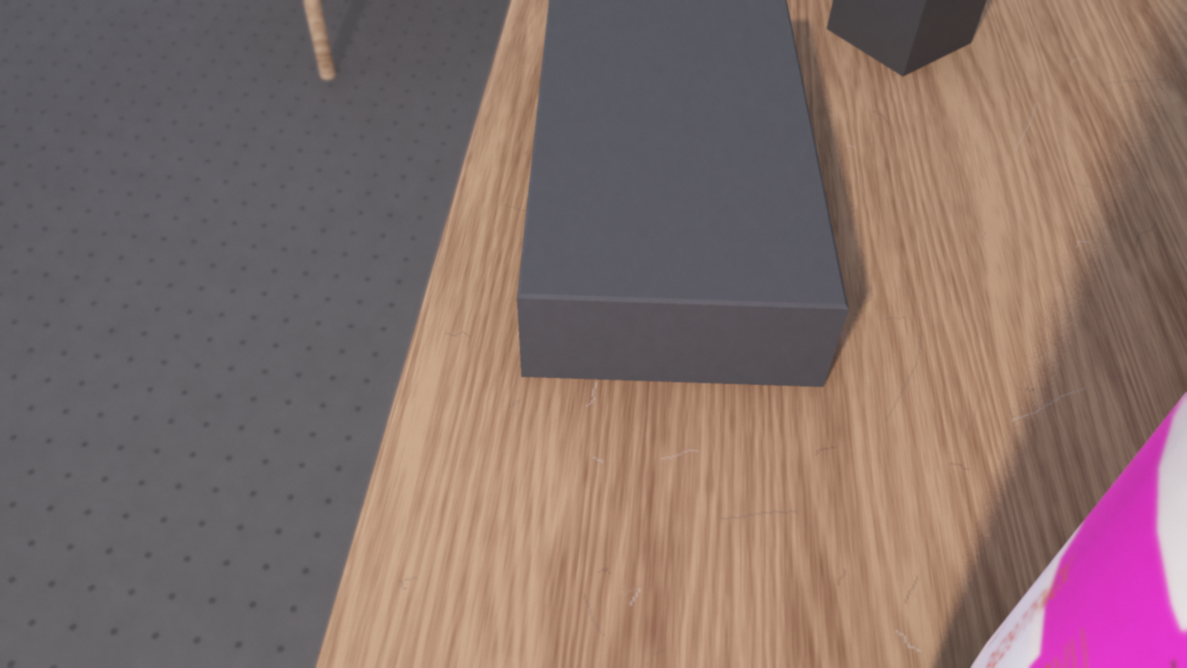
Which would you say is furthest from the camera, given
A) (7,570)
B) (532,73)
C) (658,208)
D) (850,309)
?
(7,570)

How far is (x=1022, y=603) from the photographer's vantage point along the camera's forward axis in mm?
137

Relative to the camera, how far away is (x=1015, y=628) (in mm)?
132

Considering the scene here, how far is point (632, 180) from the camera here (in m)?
0.248

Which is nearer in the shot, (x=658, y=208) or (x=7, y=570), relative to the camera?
(x=658, y=208)

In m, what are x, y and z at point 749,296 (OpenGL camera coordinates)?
(0.036, 0.009, -0.222)

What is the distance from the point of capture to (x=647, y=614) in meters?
0.203

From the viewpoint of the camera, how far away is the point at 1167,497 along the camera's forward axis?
0.092 meters

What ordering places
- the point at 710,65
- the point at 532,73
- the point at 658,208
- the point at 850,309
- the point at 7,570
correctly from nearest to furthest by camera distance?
the point at 658,208
the point at 850,309
the point at 710,65
the point at 532,73
the point at 7,570

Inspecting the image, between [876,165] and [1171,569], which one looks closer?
[1171,569]

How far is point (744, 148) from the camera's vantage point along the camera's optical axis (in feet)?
0.845

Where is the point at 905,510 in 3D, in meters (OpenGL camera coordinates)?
(0.072, -0.040, -0.221)

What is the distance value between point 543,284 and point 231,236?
141.6cm

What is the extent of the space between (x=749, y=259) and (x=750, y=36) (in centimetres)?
9.7

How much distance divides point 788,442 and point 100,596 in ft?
3.664

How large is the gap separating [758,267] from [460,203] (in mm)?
100

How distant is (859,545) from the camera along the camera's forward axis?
0.215 m

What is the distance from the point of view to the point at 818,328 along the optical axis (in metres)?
0.226

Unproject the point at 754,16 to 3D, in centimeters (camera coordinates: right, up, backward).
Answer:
(5.0, 9.9, -30.1)

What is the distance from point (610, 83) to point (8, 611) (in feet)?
3.734

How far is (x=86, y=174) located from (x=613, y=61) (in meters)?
1.585

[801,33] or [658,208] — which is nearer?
[658,208]

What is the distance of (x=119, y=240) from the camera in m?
1.506
